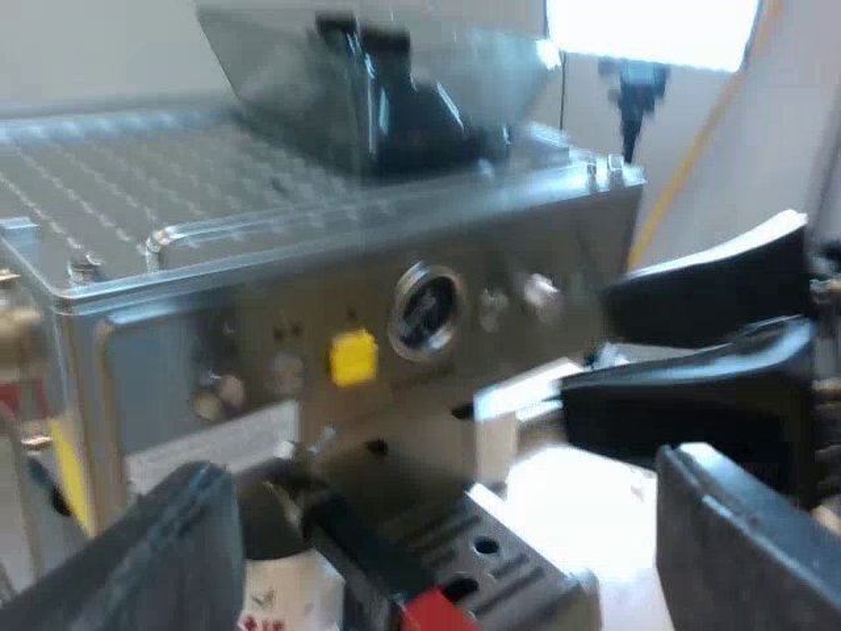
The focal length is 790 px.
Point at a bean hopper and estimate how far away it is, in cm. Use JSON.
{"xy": [381, 79], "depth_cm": 36.6}
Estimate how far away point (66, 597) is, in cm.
8.1
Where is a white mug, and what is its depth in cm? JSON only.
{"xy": [270, 585], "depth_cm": 40.4}
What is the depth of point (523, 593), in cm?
52.2
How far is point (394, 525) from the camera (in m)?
0.566
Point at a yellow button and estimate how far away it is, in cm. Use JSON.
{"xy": [352, 356], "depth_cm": 33.1}
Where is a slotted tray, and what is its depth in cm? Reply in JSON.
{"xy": [513, 559], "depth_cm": 54.9}
